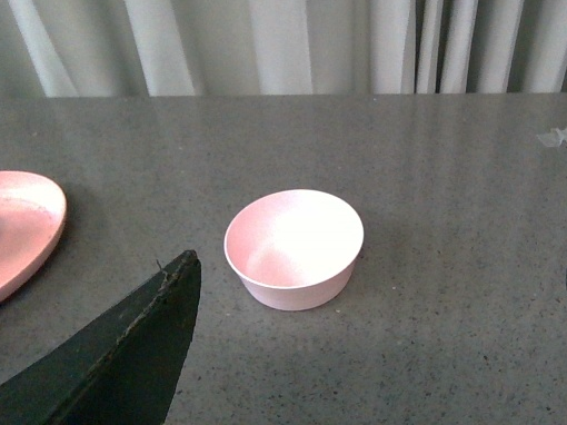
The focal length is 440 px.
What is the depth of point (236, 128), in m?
0.621
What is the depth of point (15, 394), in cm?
6.0
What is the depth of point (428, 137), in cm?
60.0
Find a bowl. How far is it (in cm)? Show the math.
Pixel: (294, 248)
Edge pixels: (249, 292), (342, 199)
Span in the image = sqrt((342 - 249)**2 + (292 - 199)**2) = 132 px
Real span ~ 11.6 cm
Distance = focal length * real span / span in the image = 440 * 11.6 / 132 = 38.7 cm
